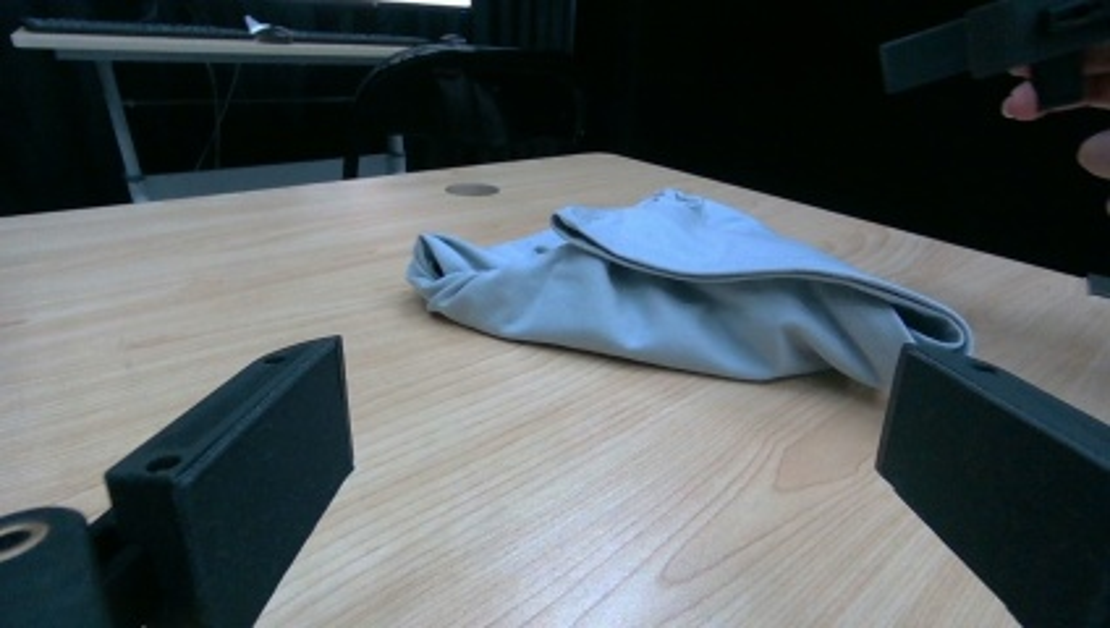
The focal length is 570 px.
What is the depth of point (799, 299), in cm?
24.0
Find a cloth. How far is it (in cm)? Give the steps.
Position in the image: (661, 281)
Endpoints: (426, 234), (969, 332)
Apparent span = sqrt((969 - 426)^2 + (332 - 234)^2) = 552 px
Actual span: about 24.2 cm
Depth = focal length * actual span / apparent span = 570 * 24.2 / 552 = 25.0 cm
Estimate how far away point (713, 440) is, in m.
0.211
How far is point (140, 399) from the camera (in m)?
0.216
